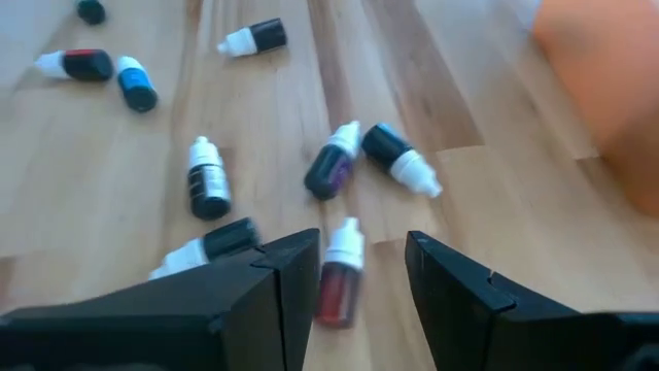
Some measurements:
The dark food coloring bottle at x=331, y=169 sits 6.5 cm from the gripper's fingertips.
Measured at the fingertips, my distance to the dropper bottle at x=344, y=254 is 3.5 cm.
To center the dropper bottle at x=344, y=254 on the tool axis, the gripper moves 0.7 cm left and 2.1 cm down.
